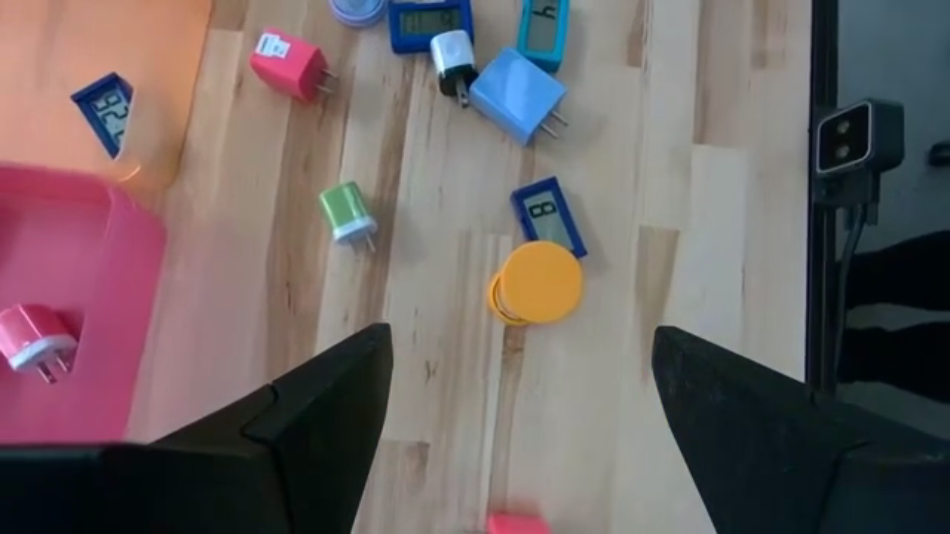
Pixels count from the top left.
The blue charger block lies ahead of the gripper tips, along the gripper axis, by twenty-seven centimetres.
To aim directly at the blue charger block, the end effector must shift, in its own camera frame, up.
